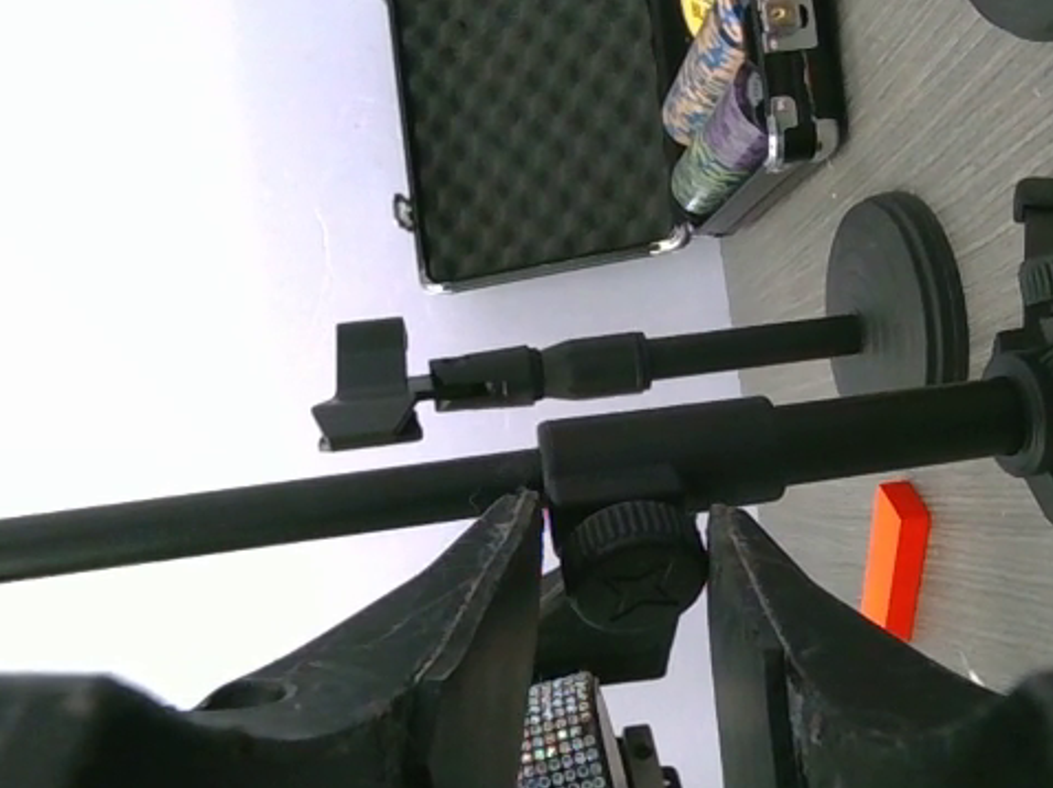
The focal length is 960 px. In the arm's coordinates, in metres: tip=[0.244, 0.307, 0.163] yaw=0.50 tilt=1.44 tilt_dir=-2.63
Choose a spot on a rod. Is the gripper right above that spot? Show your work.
Rod: at (245, 518)
Spot straight below the gripper: (617, 524)
Gap right in the image ~ -0.015 m
Gap up in the image ~ -0.008 m
Image right, in the arm's axes = (cos(yaw), sin(yaw)) = (cos(0.50), sin(0.50)) = (0.878, 0.479)
Image up, in the arm's axes = (-sin(yaw), cos(yaw)) = (-0.479, 0.878)
Move = gap right * image right + gap up * image up = -0.015 * (0.878, 0.479) + (-0.008) * (-0.479, 0.878) = (-0.009, -0.014) m
Target = tip + move = (0.244, 0.307) + (-0.009, -0.014) = (0.235, 0.293) m
Distance to move = sqrt((-0.009)**2 + (-0.014)**2) = 0.017 m
Lined up (within 0.02 m)? 0.017 < 0.02, so yes
